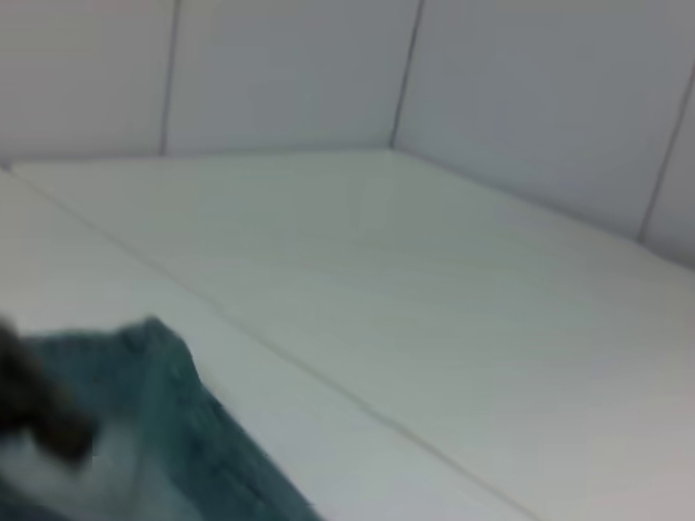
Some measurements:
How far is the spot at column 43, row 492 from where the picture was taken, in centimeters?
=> ~42.8 cm
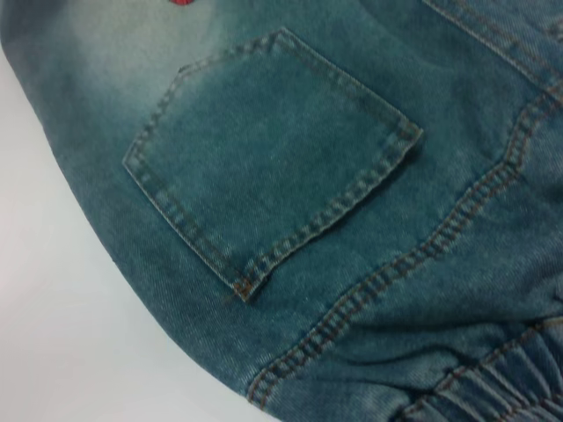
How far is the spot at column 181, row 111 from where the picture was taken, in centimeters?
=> ~30.4 cm
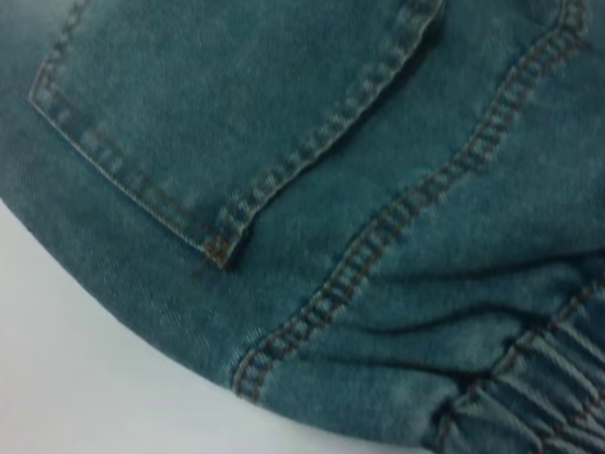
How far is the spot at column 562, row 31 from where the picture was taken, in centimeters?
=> ~24.7 cm
